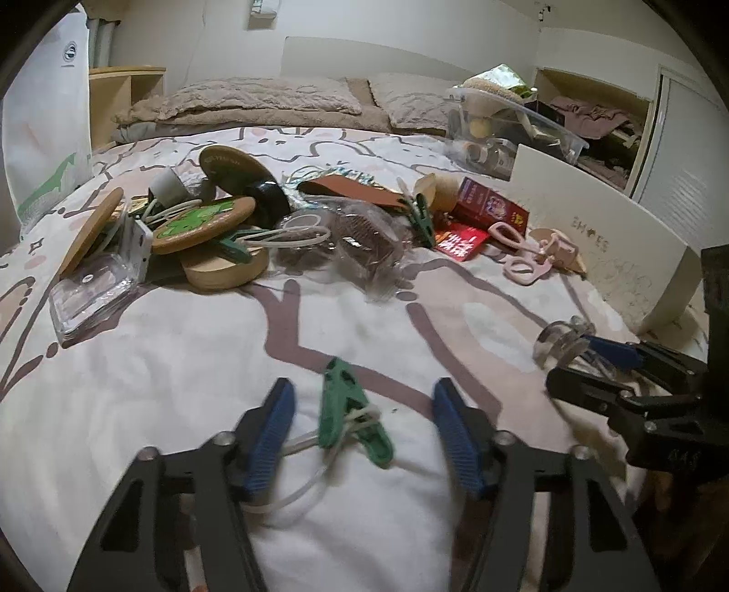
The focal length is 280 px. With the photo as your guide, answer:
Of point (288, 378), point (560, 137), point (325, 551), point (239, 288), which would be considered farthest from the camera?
point (560, 137)

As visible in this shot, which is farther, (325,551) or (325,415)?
(325,415)

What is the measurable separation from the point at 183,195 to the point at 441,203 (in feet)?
0.828

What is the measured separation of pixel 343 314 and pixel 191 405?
0.096 m

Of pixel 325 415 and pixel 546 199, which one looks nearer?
pixel 325 415

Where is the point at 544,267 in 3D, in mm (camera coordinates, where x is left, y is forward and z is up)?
(-184, 236, 45)

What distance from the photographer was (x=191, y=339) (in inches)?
5.14

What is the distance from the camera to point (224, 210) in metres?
0.183

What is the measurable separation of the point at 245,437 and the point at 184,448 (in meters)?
0.039

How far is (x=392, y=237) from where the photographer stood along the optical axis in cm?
17.4

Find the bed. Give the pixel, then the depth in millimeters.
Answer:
(182, 364), 117 millimeters

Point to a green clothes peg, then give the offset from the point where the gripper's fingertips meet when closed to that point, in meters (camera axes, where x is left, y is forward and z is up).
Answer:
(353, 412), offset (0.003, -0.025, -0.005)

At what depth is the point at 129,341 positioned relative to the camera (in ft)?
0.386

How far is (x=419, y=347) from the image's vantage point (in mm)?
148

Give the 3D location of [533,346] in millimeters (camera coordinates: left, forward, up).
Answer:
(-112, 157, -22)

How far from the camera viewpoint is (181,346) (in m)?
0.125

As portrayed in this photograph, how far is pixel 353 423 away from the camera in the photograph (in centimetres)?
10.4

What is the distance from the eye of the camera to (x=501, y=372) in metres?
0.138

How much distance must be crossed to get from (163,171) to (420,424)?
301 mm
